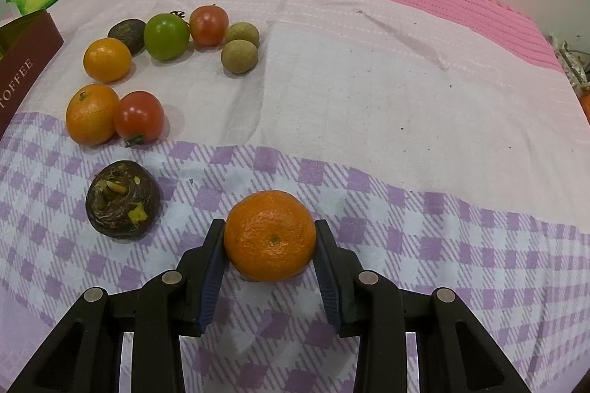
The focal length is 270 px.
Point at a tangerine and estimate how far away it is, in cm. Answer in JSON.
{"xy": [270, 234], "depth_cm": 9.7}
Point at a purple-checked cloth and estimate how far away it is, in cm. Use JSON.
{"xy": [440, 246], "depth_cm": 11.7}
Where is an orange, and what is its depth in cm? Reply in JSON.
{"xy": [92, 113], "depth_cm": 12.9}
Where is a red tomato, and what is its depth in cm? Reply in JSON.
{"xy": [139, 117], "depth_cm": 13.2}
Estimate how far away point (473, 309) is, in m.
0.10
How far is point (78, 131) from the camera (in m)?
0.13
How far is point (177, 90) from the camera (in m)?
0.17
